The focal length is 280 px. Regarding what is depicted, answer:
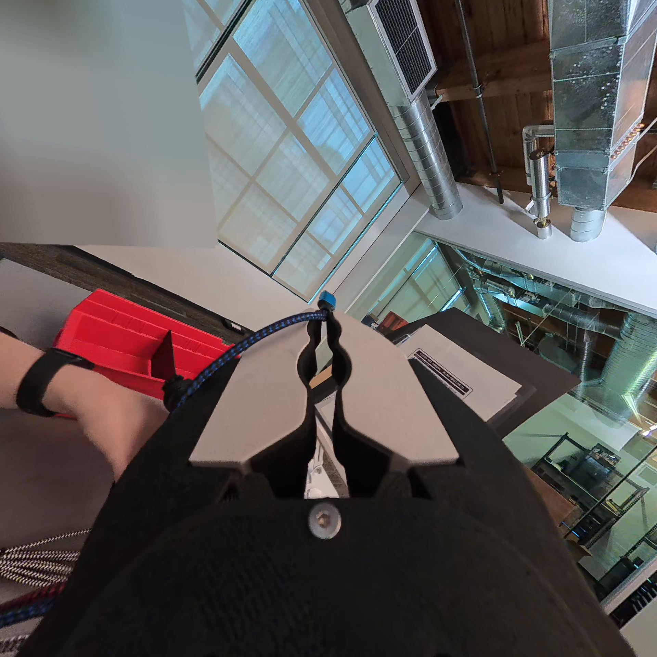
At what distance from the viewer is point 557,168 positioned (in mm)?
1954

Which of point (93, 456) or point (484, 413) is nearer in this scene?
point (93, 456)

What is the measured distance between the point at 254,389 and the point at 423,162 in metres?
3.348

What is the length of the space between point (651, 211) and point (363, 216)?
8.635 ft

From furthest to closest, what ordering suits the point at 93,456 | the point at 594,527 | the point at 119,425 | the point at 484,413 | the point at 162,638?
the point at 594,527 > the point at 484,413 > the point at 93,456 > the point at 119,425 > the point at 162,638

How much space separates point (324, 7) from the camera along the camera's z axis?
2.295 metres

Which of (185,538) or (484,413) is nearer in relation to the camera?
(185,538)

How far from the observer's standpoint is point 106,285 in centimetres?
219.4

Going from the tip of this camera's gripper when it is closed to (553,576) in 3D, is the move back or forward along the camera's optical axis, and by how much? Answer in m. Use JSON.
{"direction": "back", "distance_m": 0.098}

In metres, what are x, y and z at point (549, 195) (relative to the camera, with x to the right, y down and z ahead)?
(1.775, -1.067, 2.218)

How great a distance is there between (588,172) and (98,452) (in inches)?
109.47

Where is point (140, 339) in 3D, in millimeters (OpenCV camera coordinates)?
(-374, 22, 547)

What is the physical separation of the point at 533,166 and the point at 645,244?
43.41 inches

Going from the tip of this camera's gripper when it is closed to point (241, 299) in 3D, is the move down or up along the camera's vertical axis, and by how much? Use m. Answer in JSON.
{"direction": "up", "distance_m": 0.331}

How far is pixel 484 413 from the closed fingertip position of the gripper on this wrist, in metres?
0.403

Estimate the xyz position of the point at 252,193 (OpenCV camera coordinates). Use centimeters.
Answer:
(-77.8, -138.2, 282.9)

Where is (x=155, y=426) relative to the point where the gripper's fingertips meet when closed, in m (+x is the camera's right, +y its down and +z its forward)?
(-0.183, 0.112, 0.149)

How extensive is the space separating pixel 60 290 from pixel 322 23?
313.1 cm

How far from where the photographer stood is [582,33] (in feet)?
4.249

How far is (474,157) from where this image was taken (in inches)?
133.44

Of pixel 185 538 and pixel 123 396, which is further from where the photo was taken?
pixel 123 396

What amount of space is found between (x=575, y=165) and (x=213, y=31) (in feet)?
9.255

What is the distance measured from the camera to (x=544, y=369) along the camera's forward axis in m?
0.509

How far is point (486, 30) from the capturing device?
7.177 ft

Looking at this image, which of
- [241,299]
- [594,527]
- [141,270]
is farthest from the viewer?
[594,527]

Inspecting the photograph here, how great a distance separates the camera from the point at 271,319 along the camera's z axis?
11.856 feet

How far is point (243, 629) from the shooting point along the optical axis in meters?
0.039
